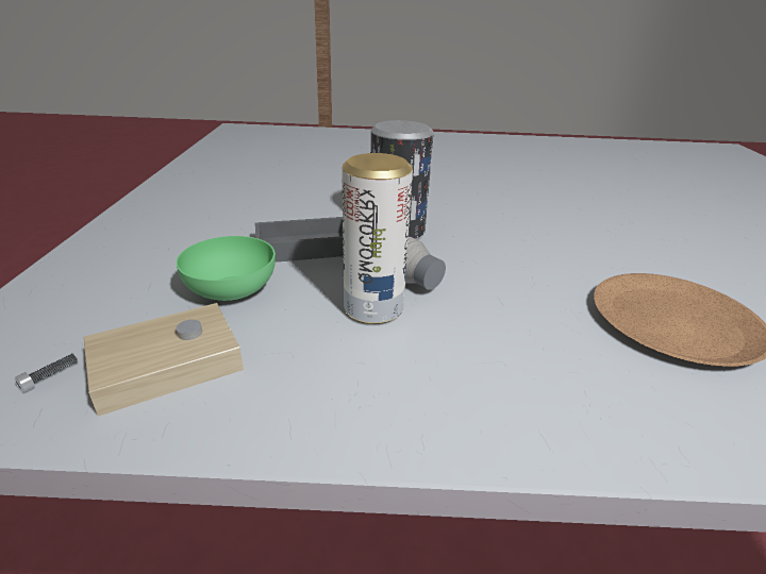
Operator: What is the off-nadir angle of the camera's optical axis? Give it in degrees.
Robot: 58
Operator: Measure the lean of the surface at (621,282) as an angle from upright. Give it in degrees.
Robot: 62
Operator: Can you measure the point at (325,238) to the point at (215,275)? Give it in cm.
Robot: 11
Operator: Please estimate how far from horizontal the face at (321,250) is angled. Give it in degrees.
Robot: 90
